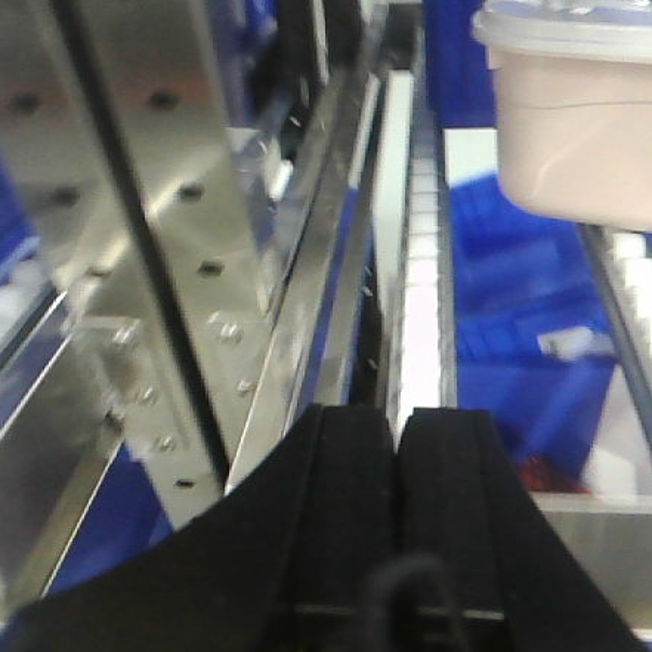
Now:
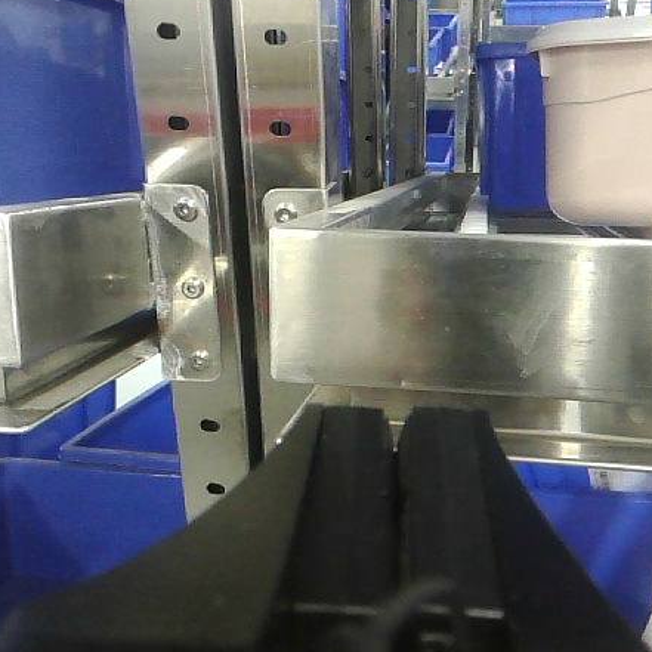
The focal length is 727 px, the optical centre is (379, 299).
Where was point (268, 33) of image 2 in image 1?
[182, 191]
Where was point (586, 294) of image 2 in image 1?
hidden
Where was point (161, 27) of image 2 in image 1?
[56, 191]
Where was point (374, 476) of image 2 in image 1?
on the gripper
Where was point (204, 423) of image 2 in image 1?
[179, 483]
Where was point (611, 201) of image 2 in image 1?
[563, 202]
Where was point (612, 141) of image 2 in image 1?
[566, 147]
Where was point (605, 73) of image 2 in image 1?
[560, 81]
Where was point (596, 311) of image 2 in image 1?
hidden
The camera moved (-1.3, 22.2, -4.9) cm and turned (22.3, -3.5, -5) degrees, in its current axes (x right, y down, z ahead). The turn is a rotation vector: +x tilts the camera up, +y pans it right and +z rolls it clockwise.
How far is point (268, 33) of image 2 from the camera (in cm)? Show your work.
Same point in image 1: (182, 191)
Lens distortion: small
With the camera's turn undone = (182, 191) rotated by (-22.3, 3.5, 5) degrees = (225, 462)
Disparity in y = 462 - 33 = 429 px
Pixels from centre = 462 - 299 = 163 px
Depth = (focal length * move down - pixels from centre * move ahead) / disparity = (727 * 22.2 - 163 * (-4.9)) / 429 = (16139.4 - (-798.7)) / 429 = 16938.1 / 429 = 39.5 cm
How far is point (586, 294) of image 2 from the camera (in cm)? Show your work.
Same point in image 1: hidden, so can't triangulate
Depth by eye ≈ 29.7 cm
